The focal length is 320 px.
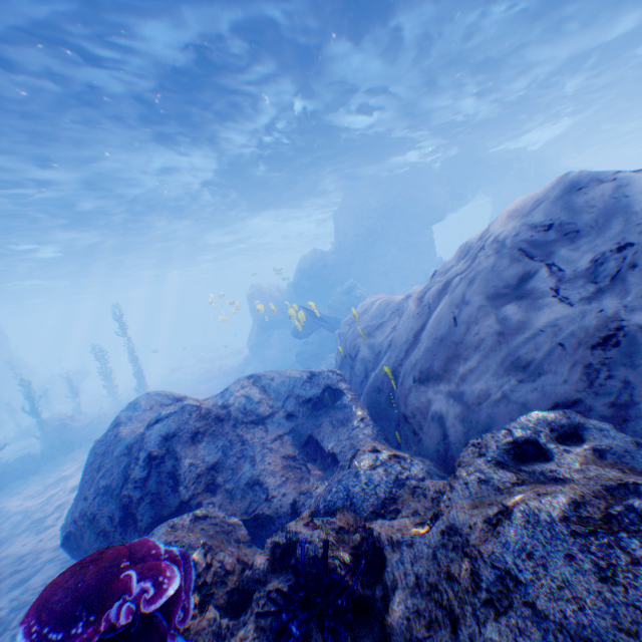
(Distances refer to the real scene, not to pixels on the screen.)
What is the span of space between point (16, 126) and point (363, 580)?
15846 mm

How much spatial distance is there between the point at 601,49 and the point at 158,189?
75.9 ft

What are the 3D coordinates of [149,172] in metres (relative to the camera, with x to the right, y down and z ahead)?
(-8.53, -7.43, 16.02)

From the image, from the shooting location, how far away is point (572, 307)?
3.14 metres

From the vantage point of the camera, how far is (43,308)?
2052 inches

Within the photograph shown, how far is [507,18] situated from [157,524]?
17.5 metres

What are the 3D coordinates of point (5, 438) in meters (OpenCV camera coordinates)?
(-21.15, 7.90, 21.52)

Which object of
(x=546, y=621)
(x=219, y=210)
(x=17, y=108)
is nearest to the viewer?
(x=546, y=621)

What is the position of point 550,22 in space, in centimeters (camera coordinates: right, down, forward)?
(869, -1131, 1216)

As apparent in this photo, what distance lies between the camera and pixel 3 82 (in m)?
8.95

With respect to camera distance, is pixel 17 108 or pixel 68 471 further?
pixel 68 471

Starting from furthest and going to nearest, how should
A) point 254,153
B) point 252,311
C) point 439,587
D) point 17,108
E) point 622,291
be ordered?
point 252,311 > point 254,153 > point 17,108 > point 622,291 > point 439,587

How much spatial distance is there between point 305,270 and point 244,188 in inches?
296

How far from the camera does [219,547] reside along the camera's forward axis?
9.46 feet

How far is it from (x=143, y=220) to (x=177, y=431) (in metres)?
22.3

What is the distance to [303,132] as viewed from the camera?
1591cm

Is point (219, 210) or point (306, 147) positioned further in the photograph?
point (219, 210)

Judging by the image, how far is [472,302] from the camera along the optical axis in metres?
4.14

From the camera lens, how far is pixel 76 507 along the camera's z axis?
5453 mm

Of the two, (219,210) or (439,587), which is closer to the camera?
(439,587)

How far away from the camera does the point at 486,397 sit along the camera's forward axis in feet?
11.0

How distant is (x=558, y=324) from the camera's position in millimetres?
3139

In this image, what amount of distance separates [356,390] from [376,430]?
124 inches
